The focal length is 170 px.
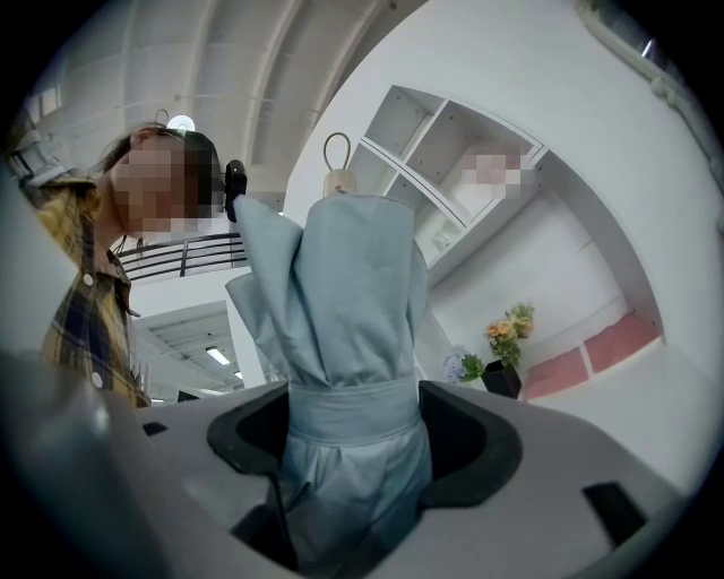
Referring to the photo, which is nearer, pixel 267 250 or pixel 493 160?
pixel 267 250

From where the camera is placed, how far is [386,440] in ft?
0.24

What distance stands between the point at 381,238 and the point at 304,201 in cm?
204.6

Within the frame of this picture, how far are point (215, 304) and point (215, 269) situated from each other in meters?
0.68

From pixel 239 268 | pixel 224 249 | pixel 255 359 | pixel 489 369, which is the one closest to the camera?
pixel 489 369

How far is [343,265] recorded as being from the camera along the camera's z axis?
0.252ft

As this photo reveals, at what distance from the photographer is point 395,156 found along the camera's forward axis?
501 millimetres

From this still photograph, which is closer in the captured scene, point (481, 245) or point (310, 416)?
point (310, 416)

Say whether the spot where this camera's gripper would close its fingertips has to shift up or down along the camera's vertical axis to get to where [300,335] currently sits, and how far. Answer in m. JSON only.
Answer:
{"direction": "up", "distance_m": 0.034}

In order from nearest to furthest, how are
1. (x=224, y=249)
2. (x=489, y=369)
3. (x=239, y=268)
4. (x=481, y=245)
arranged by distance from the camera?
(x=489, y=369)
(x=481, y=245)
(x=239, y=268)
(x=224, y=249)

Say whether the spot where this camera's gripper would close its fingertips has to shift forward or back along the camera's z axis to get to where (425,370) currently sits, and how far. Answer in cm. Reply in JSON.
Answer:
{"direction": "forward", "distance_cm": 46.7}

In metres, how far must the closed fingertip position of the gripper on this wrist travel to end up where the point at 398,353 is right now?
0.04

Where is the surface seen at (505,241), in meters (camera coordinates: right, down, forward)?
(0.493, -0.185, 0.475)

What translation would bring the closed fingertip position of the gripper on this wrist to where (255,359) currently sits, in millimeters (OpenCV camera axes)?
(-1070, 593, 1370)

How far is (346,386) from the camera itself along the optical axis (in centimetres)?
7.5

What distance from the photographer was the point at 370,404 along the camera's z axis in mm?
75

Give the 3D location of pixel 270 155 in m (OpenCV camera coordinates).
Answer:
(-1.855, -2.810, 2.617)

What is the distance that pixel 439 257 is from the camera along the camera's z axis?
461 millimetres

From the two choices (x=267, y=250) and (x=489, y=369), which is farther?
(x=489, y=369)

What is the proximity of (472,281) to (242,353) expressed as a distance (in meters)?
1.94

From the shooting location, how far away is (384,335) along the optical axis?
0.08 m

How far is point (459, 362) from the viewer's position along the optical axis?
42.1 cm

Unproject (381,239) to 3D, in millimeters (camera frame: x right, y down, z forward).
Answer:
(9, -27, 80)

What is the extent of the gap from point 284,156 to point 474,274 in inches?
161.63

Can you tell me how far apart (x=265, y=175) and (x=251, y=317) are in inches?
170.64

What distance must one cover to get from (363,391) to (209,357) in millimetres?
4196

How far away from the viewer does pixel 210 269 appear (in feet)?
6.24
